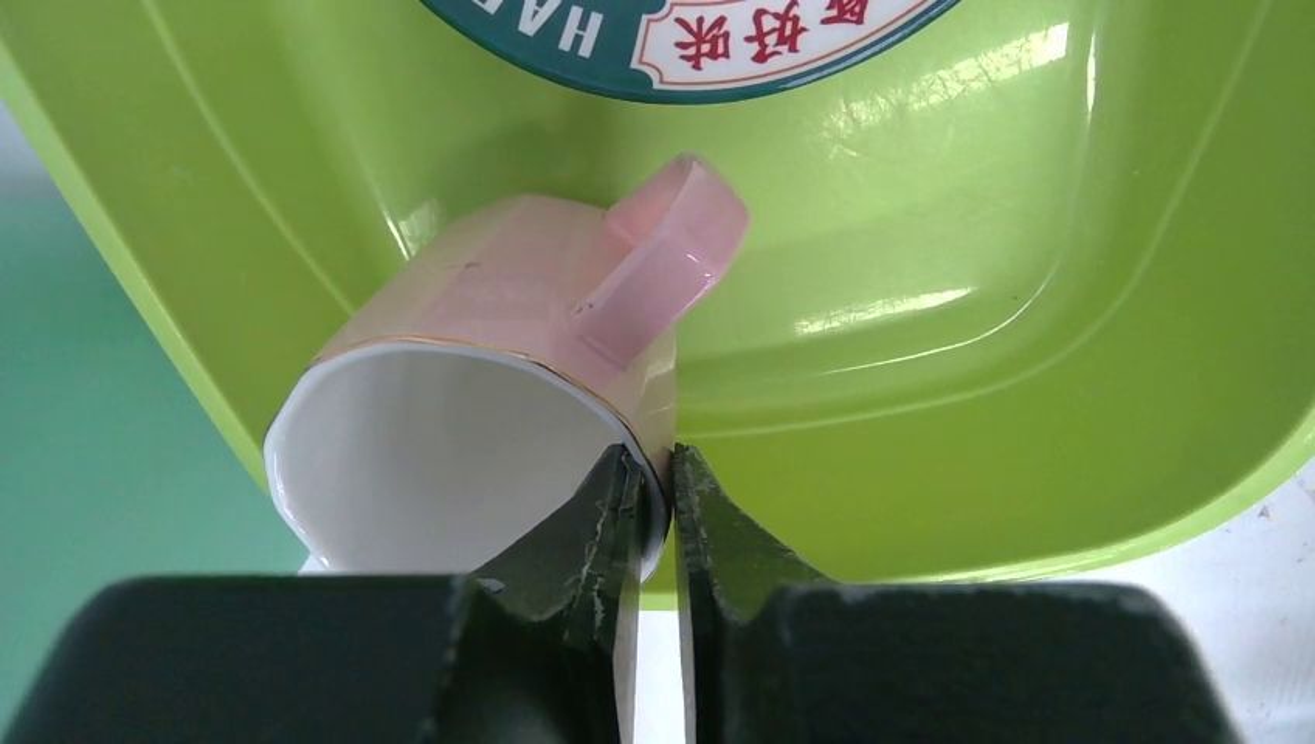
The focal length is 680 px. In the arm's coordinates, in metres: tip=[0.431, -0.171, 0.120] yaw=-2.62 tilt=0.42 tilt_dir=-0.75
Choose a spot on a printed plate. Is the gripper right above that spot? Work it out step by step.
Printed plate: at (729, 37)
Where the gripper would land: (700, 303)
Gap right in the picture ≈ 0.009 m
Gap up in the picture ≈ 0.084 m
Picture right, in the arm's axes = (cos(yaw), sin(yaw)) = (cos(-2.62), sin(-2.62)) = (-0.867, -0.498)
Picture up, in the arm's axes = (-sin(yaw), cos(yaw)) = (0.498, -0.867)
Move = gap right × picture right + gap up × picture up = 0.009 × (-0.867, -0.498) + 0.084 × (0.498, -0.867) = (0.034, -0.077) m
New position = tip + move = (0.431, -0.171) + (0.034, -0.077) = (0.465, -0.248) m
Length of the move = √(0.034² + (-0.077)²) = 0.084 m
Lined up (within 0.02 m)? 0.084 ≥ 0.02, so no
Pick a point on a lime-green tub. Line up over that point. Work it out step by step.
Lime-green tub: at (993, 374)
Where the gripper would land: (700, 303)
Gap right in the picture ≈ 0.099 m
Gap up in the picture ≈ -0.015 m
Picture right, in the arm's axes = (cos(yaw), sin(yaw)) = (cos(-2.62), sin(-2.62)) = (-0.867, -0.498)
Picture up, in the arm's axes = (-sin(yaw), cos(yaw)) = (0.498, -0.867)
Move = gap right × picture right + gap up × picture up = 0.099 × (-0.867, -0.498) + (-0.015) × (0.498, -0.867) = (-0.093, -0.036) m
New position = tip + move = (0.431, -0.171) + (-0.093, -0.036) = (0.338, -0.207) m
Length of the move = √((-0.093)² + (-0.036)²) = 0.100 m
Already lined up (within 0.02 m)? 0.100 ≥ 0.02, so no
